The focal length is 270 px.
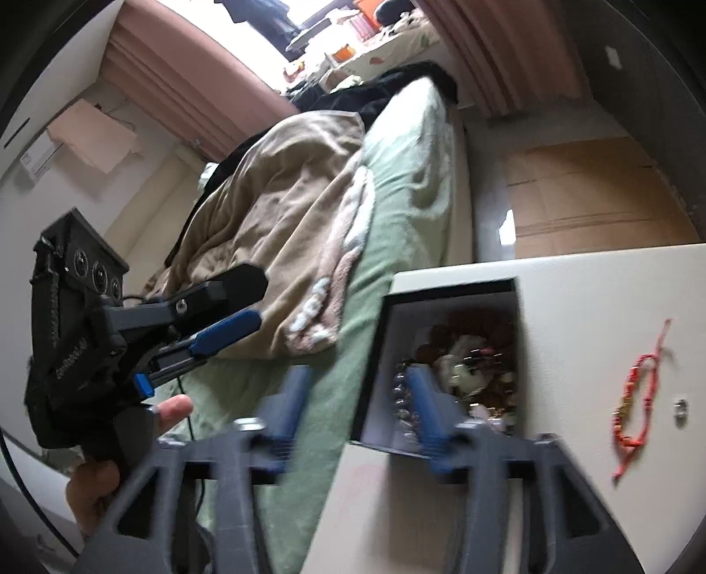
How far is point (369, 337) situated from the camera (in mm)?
293

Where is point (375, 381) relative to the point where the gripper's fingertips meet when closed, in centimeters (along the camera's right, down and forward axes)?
(1.3, 1.9, 6.0)

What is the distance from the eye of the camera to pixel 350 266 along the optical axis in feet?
1.138

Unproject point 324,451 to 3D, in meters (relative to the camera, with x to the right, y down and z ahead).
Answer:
(-0.032, 0.146, 0.239)

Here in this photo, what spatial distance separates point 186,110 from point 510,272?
2.296 m

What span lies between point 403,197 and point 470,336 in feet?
0.976

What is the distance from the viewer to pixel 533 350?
17.1 centimetres

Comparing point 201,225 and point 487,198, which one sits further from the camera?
point 487,198

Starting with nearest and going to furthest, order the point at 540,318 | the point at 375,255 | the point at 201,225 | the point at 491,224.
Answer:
the point at 540,318, the point at 375,255, the point at 201,225, the point at 491,224

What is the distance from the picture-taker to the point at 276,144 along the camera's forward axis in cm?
49.9

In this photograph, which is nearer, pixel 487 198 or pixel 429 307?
pixel 429 307

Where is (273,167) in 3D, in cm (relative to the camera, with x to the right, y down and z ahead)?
(-17.3, -28.5, 50.0)

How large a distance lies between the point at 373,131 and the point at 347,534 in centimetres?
81.6

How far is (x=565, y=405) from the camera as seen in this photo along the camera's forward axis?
0.444ft

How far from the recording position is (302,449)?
0.252 metres

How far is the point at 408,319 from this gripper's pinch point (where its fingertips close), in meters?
0.094

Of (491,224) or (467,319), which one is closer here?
(467,319)

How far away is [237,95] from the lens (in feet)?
4.077

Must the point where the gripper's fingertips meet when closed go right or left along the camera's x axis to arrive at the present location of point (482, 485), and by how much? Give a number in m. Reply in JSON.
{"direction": "right", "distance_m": 0.031}

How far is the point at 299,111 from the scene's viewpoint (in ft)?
4.533

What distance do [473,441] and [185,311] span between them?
0.354 ft

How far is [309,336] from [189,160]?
2356 mm

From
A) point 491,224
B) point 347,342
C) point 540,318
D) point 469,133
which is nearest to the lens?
point 540,318

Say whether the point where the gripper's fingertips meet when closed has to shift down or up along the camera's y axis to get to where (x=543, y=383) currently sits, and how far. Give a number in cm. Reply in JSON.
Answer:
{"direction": "down", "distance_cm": 2.0}

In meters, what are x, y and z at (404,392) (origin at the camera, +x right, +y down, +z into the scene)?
(0.035, 0.065, 0.190)

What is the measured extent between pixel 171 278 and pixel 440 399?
0.973 m

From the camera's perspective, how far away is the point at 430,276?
0.882 feet
